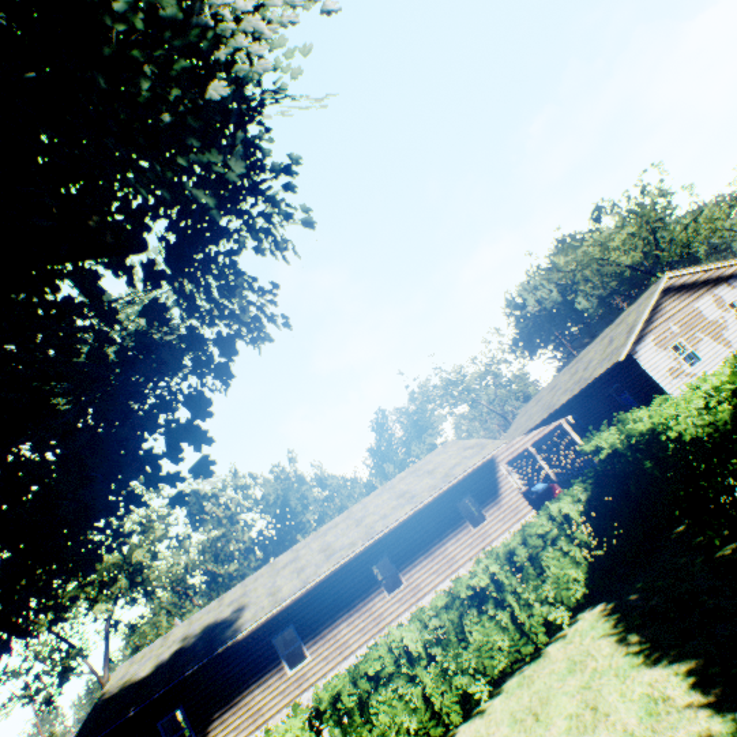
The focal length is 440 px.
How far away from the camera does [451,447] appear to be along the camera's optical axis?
25776mm

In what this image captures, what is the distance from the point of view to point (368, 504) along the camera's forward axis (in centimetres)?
2415

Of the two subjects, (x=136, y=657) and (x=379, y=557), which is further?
(x=136, y=657)

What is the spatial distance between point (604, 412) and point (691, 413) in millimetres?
20926

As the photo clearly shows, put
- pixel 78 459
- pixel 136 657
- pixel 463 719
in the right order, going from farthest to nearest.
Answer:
pixel 136 657, pixel 78 459, pixel 463 719

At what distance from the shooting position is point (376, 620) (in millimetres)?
18714

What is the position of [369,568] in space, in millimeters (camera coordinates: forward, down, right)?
(19611, 9180, 86)

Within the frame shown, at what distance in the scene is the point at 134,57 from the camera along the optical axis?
5934mm

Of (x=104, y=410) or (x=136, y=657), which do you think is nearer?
(x=104, y=410)

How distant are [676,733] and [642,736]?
1.63 ft

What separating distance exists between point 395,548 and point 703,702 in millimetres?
15463

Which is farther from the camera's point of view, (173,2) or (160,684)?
(160,684)

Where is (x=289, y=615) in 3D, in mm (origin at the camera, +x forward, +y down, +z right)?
(18662, 10735, -3404)

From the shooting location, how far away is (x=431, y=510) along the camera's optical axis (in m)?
20.9

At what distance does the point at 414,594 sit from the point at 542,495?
33.0ft

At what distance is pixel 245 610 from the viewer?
1909 centimetres

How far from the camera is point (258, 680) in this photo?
17590 mm

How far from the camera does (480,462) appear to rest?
68.1 feet

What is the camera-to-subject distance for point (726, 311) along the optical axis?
77.9 feet

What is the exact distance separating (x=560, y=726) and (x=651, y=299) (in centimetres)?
2230

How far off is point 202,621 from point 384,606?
30.3 ft

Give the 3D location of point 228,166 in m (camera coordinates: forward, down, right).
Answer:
(9.12, -4.10, -2.85)

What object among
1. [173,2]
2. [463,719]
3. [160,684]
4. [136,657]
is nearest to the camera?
[173,2]
